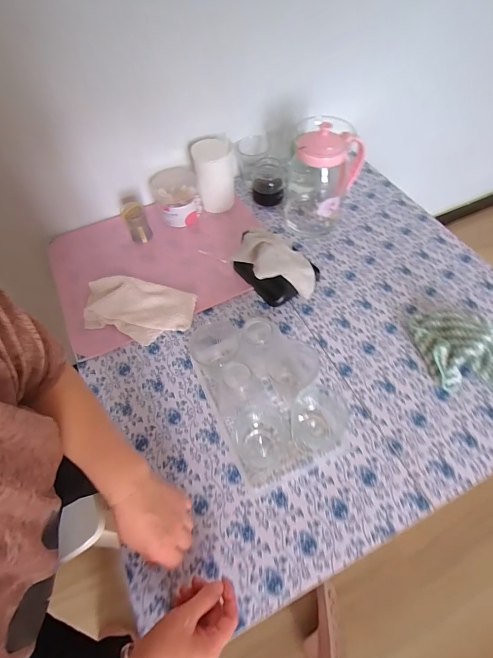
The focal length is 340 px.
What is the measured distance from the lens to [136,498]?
35.1 cm

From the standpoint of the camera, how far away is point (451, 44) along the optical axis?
84.0cm

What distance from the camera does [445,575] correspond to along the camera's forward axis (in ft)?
2.746

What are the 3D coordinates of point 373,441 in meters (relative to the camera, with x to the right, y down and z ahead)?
(0.187, 0.166, 0.503)

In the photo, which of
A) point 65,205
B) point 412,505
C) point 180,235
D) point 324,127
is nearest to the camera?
point 412,505

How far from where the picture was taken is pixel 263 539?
445mm

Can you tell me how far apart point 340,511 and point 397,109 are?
1025mm

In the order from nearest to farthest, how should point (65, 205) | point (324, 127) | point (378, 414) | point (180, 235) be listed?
point (378, 414) → point (324, 127) → point (65, 205) → point (180, 235)

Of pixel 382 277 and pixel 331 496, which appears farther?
pixel 382 277

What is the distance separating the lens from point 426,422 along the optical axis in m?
0.513

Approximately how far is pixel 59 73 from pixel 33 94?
0.207 ft

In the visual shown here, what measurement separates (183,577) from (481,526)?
86.5cm

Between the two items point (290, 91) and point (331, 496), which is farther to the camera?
point (290, 91)

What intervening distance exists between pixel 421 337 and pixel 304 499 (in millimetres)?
319

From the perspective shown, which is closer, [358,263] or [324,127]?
[324,127]

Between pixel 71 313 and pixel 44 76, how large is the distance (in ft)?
1.215

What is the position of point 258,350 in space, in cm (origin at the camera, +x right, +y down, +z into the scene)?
(2.0, 3.6, 56.6)

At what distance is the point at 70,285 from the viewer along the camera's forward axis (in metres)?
0.668

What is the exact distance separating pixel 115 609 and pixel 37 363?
89.0 centimetres

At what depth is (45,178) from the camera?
568 millimetres

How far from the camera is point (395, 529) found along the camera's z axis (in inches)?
17.43

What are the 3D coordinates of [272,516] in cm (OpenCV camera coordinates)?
(3.5, 25.2, 45.8)

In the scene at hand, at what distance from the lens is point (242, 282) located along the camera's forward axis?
0.660 m
